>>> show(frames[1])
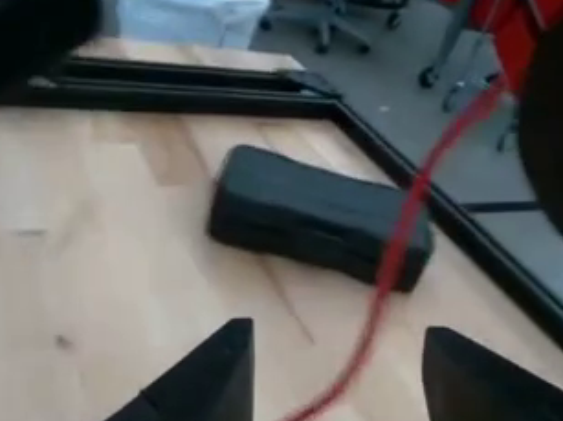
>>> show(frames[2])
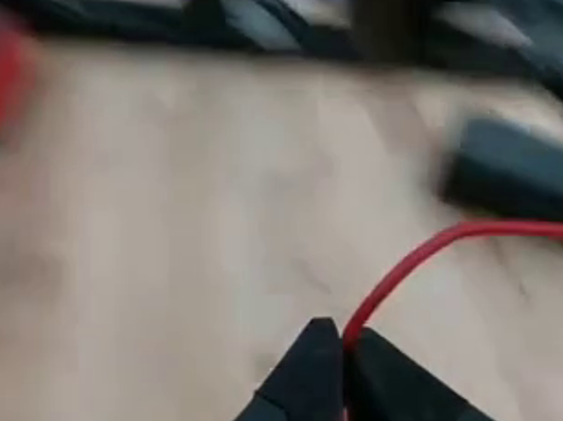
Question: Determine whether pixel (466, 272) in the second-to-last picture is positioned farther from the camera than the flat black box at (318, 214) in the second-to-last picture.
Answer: yes

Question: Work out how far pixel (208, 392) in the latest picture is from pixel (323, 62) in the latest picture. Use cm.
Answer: 37.3 cm

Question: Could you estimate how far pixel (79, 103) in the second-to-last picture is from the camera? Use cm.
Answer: 51.6 cm

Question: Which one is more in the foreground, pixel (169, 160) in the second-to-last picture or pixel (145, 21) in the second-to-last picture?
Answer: pixel (169, 160) in the second-to-last picture

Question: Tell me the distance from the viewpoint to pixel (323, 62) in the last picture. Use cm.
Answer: 56.3 cm

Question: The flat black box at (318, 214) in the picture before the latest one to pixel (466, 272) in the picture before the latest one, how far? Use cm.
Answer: 14.2 cm

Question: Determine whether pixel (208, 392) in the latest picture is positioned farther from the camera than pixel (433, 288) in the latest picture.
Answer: no

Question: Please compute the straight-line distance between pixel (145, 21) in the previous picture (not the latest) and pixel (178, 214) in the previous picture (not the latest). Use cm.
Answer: 127.9 cm

